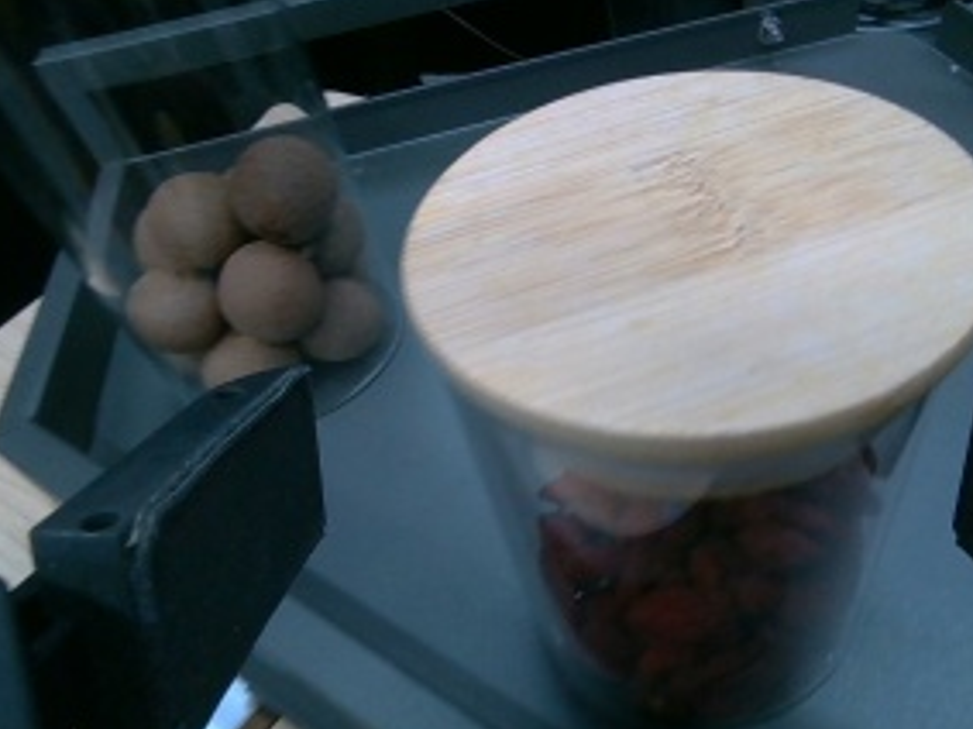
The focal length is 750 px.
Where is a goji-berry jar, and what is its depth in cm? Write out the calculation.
Location: (703, 256)
Edge pixels: (402, 252), (889, 469)
Size in pixels = sqrt((889 - 402)^2 + (469 - 252)^2) = 533 px
Actual size: about 6.1 cm
Distance = focal length * actual size / size in pixels = 750 * 6.1 / 533 = 8.6 cm
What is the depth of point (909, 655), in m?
0.131
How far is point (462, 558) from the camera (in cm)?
15.6
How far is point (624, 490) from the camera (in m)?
0.077
